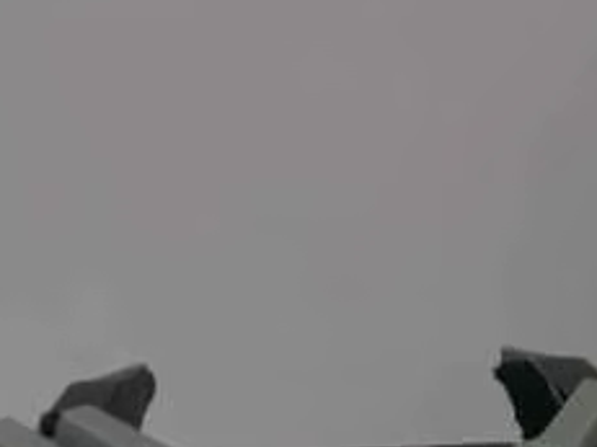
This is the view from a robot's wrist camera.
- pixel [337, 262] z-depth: 570 mm.
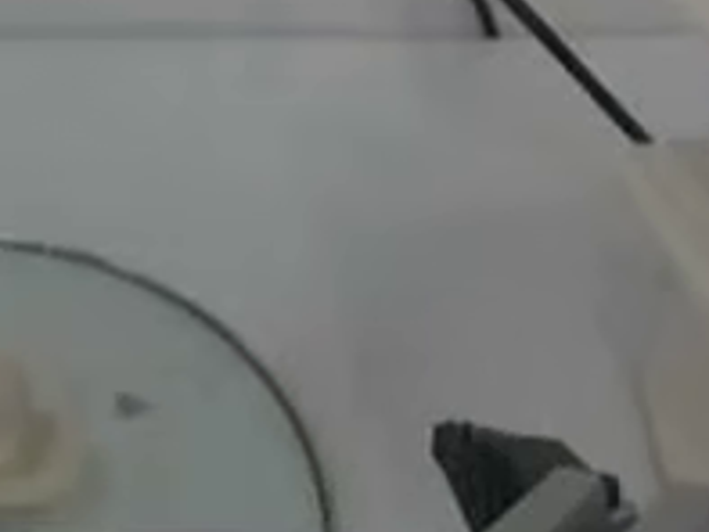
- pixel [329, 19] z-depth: 656 mm.
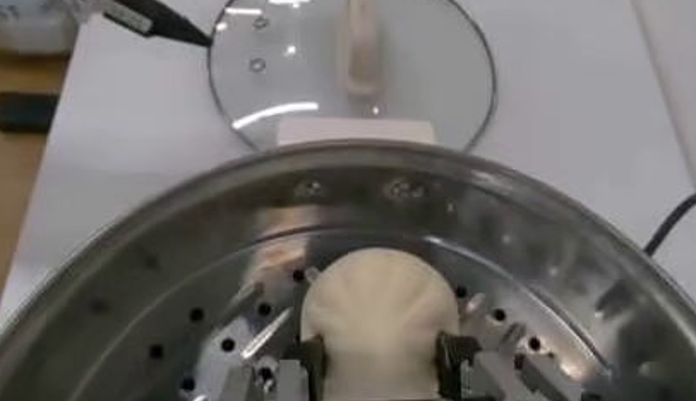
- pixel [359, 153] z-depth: 249 mm.
